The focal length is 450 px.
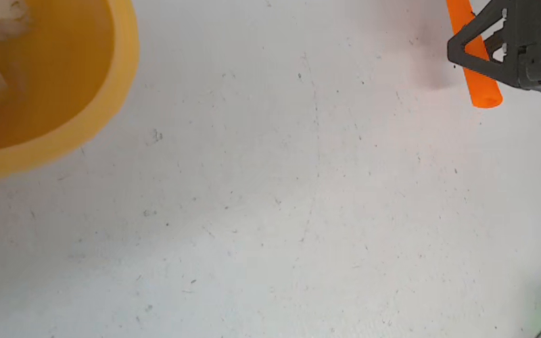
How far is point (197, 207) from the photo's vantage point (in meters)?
0.269

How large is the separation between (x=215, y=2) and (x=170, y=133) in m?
0.082

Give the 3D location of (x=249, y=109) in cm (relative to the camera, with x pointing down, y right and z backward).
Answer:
(-3.3, -0.9, -29.1)

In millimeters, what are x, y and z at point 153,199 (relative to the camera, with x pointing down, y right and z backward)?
(14, -53, -261)

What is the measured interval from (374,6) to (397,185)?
13.5cm

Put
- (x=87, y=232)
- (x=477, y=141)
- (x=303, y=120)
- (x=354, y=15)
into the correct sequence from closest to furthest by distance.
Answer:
1. (x=87, y=232)
2. (x=303, y=120)
3. (x=354, y=15)
4. (x=477, y=141)

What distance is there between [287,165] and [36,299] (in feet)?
0.433

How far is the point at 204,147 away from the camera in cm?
27.5

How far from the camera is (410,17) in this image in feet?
1.215

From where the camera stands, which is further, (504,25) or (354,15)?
(354,15)

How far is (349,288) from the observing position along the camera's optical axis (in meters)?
0.303

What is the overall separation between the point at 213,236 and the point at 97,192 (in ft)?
0.187

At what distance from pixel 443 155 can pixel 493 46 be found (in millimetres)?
102

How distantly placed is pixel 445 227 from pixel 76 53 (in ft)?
0.881

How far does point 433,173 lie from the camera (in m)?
0.354

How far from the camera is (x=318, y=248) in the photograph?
11.70 inches

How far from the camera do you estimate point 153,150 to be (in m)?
0.265

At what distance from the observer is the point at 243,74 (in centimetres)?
29.3

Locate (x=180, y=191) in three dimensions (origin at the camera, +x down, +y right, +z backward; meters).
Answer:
(0.011, -0.042, -0.267)

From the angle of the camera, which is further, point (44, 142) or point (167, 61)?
point (167, 61)

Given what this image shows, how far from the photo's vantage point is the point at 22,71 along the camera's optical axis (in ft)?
0.776

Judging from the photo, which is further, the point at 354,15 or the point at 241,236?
the point at 354,15

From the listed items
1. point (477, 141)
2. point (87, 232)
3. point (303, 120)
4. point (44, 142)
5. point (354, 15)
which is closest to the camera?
point (44, 142)
